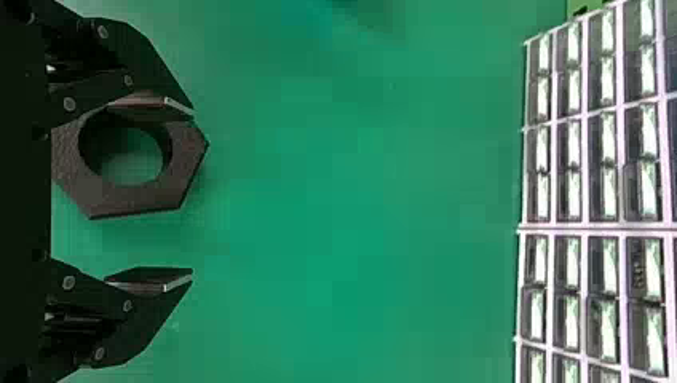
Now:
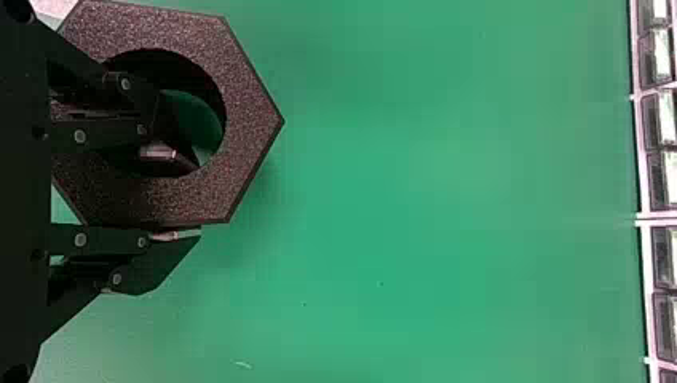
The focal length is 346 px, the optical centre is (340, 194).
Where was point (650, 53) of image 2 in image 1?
[536, 96]
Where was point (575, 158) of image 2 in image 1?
[466, 179]
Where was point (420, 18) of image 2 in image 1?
[336, 67]
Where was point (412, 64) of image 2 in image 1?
[326, 105]
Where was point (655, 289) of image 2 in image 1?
[525, 284]
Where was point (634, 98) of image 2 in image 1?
[524, 130]
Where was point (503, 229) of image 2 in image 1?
[396, 233]
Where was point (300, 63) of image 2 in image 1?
[233, 104]
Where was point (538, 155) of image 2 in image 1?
[432, 176]
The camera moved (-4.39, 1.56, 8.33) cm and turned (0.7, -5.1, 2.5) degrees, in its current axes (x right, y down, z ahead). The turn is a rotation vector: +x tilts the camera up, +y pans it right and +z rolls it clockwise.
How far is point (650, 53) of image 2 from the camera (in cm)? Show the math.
Match in image 1: (536, 96)
Lens distortion: small
With the camera's turn undone = (536, 96) rotated by (-0.7, 5.1, -2.5) degrees = (573, 86)
Shift in x = 573 - 650 = -77 px
Pixels from centre = 573 - 340 = 233 px
Depth = (focal length * move right - pixels from centre * move ahead) / shift = (346 * (-4.39) - 233 * 8.33) / (-77) = (-1518.94 - 1940.89) / (-77) = -3459.83 / (-77) = 44.9 cm
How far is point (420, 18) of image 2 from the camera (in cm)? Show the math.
Match in image 1: (336, 67)
Lens distortion: small
With the camera's turn undone = (336, 67) rotated by (-0.7, 5.1, -2.5) degrees = (361, 71)
Shift in x = 361 - 420 = -59 px
Pixels from centre = 361 - 340 = 21 px
Depth = (focal length * move right - pixels from centre * move ahead) / shift = (346 * (-4.39) - 21 * 8.33) / (-59) = (-1518.94 - 174.93) / (-59) = -1693.87 / (-59) = 28.7 cm
